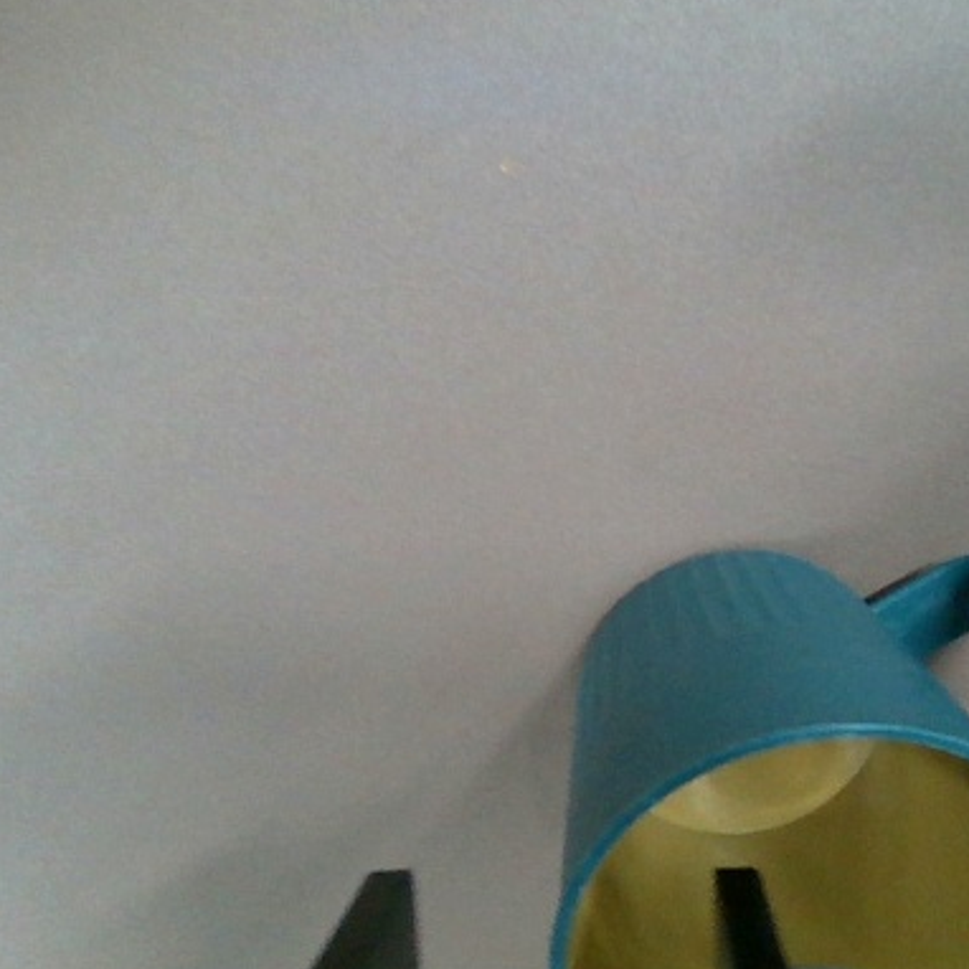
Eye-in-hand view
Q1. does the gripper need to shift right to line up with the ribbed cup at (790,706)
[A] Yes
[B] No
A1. [A]

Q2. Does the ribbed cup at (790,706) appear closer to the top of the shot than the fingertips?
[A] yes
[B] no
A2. [A]

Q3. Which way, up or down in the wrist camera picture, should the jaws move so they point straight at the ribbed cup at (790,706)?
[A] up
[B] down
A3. [A]

